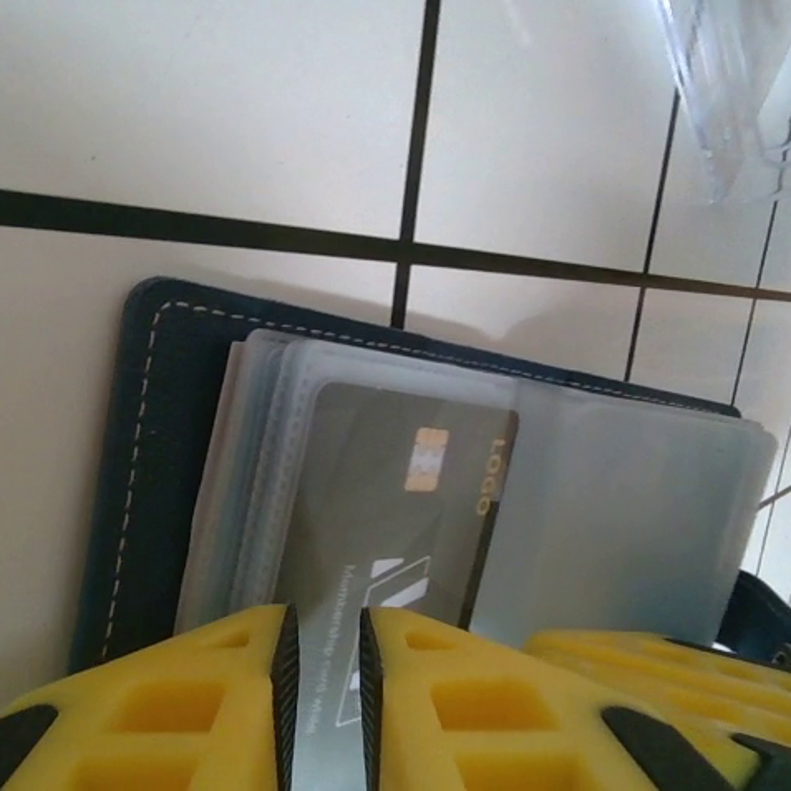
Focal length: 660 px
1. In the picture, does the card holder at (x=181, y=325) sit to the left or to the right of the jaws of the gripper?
left
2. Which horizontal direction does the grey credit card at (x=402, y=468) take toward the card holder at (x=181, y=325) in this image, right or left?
left
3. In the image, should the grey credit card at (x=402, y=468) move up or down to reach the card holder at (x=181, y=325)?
up
